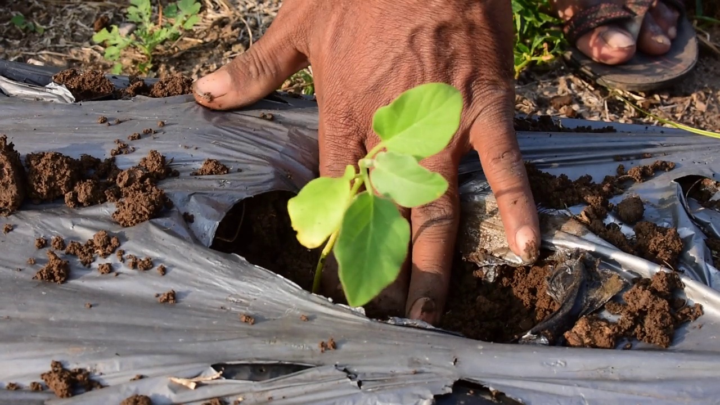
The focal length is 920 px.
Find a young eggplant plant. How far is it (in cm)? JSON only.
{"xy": [393, 184], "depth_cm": 39.5}
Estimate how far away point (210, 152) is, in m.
0.532
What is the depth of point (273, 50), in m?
0.562
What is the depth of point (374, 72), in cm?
52.1
